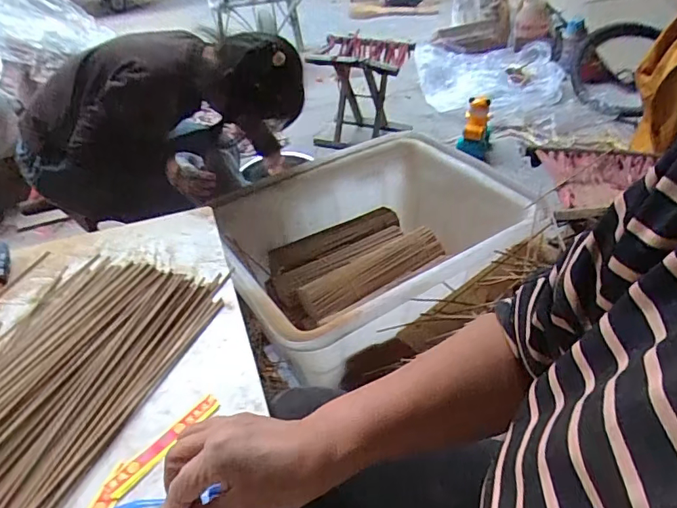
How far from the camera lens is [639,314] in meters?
0.224

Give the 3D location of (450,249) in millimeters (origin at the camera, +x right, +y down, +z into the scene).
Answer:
(233, -10, 1038)

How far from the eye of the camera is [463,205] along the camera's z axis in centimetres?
104.3

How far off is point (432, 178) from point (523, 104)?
1.003 metres

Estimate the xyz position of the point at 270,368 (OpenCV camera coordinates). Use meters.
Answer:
(-0.141, 0.237, 1.023)

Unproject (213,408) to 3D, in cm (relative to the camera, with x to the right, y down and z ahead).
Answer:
(-12.4, 15.3, 48.8)

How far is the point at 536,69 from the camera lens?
79.49 inches

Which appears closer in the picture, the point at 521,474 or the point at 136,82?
the point at 521,474

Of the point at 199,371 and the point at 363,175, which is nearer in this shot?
the point at 199,371

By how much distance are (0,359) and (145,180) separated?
512mm

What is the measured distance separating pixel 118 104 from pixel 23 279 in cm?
40.8

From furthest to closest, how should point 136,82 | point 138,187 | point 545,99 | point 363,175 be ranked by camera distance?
point 545,99, point 363,175, point 138,187, point 136,82

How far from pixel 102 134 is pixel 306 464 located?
0.811 metres

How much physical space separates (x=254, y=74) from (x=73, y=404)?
691mm

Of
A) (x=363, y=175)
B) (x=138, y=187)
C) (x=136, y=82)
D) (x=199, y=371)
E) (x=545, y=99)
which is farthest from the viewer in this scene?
(x=545, y=99)

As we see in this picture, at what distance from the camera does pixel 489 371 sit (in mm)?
356

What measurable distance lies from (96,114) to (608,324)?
94.9 centimetres

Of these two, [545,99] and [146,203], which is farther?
[545,99]

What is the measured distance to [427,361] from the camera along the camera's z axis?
1.204 ft

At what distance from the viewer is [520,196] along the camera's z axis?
3.400ft

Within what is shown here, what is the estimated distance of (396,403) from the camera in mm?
348

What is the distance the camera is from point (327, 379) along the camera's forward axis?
0.854 m

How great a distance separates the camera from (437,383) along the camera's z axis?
353 millimetres
